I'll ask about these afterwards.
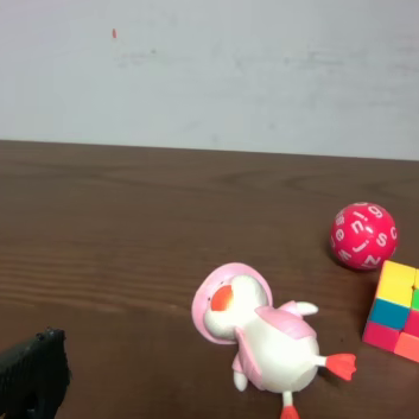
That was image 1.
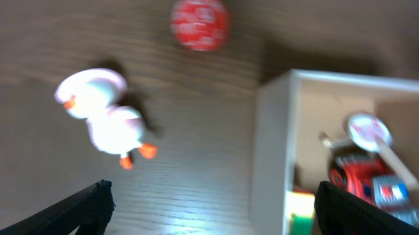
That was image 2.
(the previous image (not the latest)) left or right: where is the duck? Right
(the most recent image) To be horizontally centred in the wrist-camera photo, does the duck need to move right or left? Right
